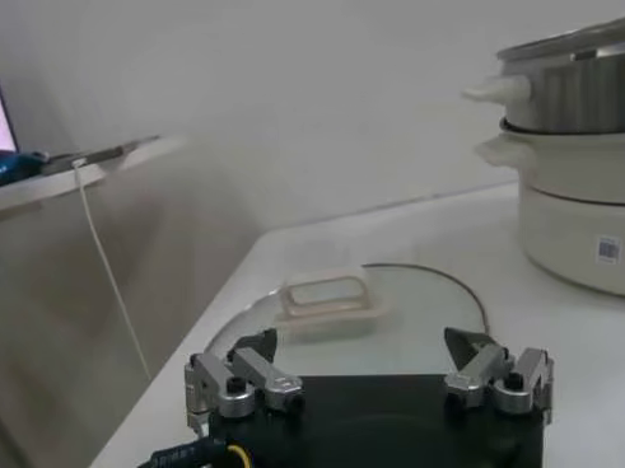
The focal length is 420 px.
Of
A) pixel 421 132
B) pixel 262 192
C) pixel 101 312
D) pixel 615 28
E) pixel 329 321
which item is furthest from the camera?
pixel 101 312

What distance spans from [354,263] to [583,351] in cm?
30.3

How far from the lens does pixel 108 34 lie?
73.7 centimetres

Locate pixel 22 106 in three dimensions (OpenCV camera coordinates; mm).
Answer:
(-538, -238, 811)

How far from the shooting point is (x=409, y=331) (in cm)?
38.8

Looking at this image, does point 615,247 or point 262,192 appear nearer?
point 615,247

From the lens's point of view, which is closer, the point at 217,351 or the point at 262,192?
the point at 217,351

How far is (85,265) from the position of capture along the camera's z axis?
3.013 ft

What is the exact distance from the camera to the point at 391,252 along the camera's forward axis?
564mm

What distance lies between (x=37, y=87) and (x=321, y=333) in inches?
28.66

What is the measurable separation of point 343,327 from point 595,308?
0.23 meters

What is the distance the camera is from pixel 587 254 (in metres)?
0.34

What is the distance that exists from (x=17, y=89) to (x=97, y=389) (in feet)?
2.26

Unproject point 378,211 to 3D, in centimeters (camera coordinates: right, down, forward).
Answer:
(11.9, -3.9, 73.8)

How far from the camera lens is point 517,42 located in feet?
2.06

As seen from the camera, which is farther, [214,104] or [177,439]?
[214,104]

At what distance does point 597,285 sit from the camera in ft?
1.13

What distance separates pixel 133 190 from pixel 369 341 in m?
0.62

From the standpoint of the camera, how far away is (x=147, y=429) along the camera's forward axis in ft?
1.18

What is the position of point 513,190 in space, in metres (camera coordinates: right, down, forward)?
(0.331, -0.072, 0.666)

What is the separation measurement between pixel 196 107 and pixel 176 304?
1.349 feet

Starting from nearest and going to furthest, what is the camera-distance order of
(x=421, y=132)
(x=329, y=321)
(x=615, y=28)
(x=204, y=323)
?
(x=615, y=28)
(x=329, y=321)
(x=204, y=323)
(x=421, y=132)

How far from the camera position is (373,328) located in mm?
405
